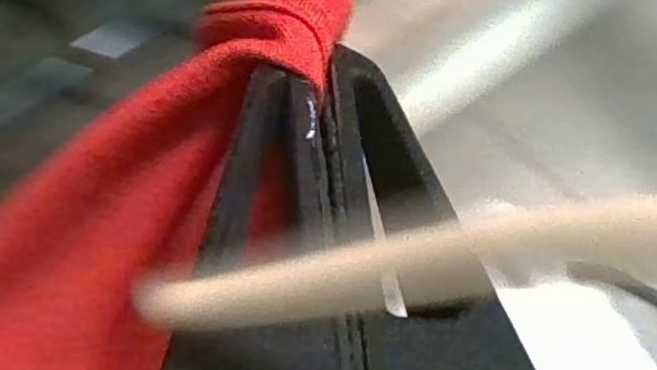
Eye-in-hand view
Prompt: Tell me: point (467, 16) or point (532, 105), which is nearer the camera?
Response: Point (467, 16) is nearer.

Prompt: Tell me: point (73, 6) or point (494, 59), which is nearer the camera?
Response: Point (73, 6) is nearer.

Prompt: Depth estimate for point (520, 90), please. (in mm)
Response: The camera is 1212 millimetres from point (520, 90).

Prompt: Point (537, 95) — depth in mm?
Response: Around 1218 millimetres.

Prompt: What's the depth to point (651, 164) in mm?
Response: About 1151 millimetres.

